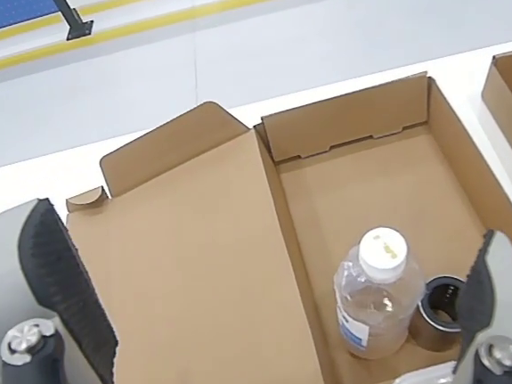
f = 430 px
Prompt: Is the white cap near (384, 251) more than 60 millimeters wide, edge to edge?
Response: No

Prompt: At what distance from the camera does the white cap near (384, 251) appear? Use millimeters. A rough figure will do. Tell me briefly.
Response: Around 271 millimeters.

